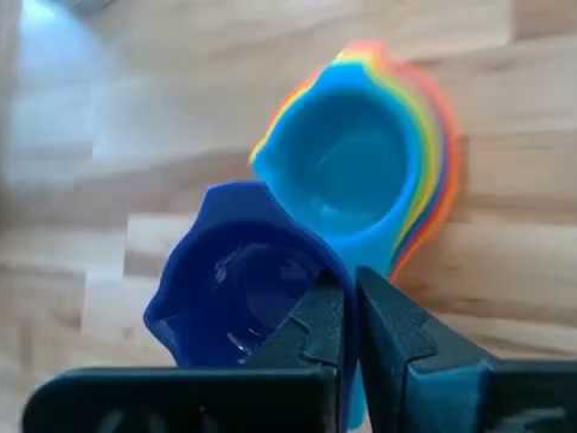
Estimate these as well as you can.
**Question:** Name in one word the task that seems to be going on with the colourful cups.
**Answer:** Stacking

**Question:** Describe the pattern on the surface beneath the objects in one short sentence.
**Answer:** It has a wood-grain pattern of light and darker brown strips.

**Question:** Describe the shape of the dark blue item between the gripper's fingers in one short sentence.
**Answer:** It is a round, hollow cup with pointed spouts on its rim.

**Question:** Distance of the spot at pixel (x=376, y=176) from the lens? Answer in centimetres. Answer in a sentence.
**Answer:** The estimated depth of the spot at pixel (x=376, y=176) from the camera is 14.5cm.

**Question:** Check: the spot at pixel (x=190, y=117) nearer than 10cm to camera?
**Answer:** Nope

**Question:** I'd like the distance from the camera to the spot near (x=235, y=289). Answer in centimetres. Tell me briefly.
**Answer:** From the lens, the spot near (x=235, y=289) is about 12.1cm away.

